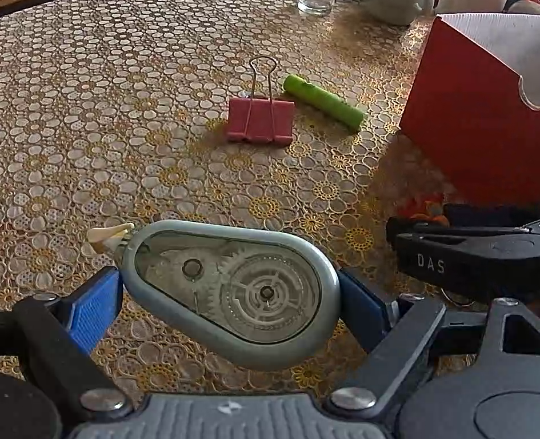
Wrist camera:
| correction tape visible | yes |
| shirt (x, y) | no shirt visible |
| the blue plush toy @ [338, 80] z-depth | blue plush toy not found |
